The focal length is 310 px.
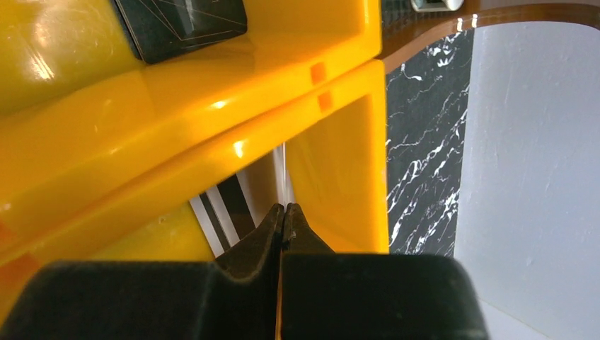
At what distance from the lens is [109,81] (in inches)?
4.43

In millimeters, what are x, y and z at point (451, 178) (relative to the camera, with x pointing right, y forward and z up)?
(216, 438, -7)

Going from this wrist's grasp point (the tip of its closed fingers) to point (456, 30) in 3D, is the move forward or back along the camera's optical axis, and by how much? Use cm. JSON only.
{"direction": "forward", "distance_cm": 5.0}

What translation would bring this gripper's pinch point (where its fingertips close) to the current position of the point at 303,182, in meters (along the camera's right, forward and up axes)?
(0.009, 0.043, 0.012)

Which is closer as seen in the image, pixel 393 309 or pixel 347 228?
pixel 393 309

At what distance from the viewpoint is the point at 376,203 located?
152 mm

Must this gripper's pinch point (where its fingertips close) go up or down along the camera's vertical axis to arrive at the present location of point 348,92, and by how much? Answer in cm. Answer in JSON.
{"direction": "up", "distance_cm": 4.6}

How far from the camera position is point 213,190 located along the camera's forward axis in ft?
0.559

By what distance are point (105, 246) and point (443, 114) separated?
1.196 feet

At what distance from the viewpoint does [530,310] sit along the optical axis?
543 millimetres

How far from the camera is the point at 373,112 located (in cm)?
12.3

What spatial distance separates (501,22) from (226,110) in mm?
216

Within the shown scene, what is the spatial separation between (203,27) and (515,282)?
24.91 inches

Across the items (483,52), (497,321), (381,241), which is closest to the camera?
(381,241)

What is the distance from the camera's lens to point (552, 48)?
32.3cm

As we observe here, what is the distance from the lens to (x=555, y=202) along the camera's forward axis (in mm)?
410

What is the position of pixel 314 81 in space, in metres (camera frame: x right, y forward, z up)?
(0.004, 0.099, 0.030)

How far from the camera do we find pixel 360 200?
0.510 ft

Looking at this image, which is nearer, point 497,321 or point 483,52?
point 483,52

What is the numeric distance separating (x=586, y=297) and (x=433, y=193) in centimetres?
29.6

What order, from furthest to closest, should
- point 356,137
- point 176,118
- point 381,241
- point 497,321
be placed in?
point 497,321 > point 381,241 > point 356,137 > point 176,118

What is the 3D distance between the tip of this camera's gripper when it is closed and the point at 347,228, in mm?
49

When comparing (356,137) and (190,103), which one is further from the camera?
(356,137)

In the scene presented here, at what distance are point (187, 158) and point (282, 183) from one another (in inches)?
4.97

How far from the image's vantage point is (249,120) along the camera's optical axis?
9.0 centimetres

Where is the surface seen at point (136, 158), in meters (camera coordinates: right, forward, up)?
(-0.037, 0.070, 0.003)

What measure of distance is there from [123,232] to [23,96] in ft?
0.261
